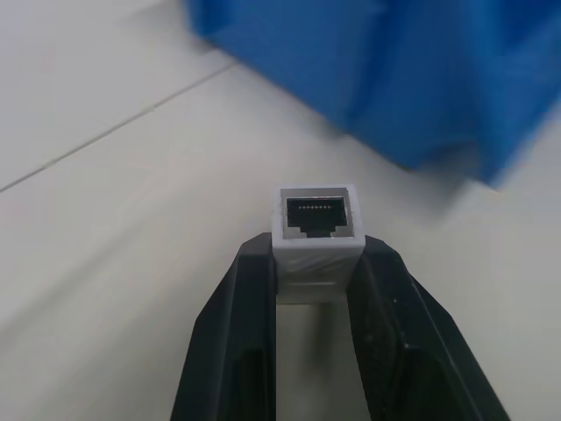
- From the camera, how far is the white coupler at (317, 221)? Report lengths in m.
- 0.078 m
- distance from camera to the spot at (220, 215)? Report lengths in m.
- 0.120 m
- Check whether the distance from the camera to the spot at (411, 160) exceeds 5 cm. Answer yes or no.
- yes
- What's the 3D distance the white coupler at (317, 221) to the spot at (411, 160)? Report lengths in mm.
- 68 mm
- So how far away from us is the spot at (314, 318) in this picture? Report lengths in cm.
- 9.6 cm
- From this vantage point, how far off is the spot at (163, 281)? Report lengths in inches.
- 4.2 in
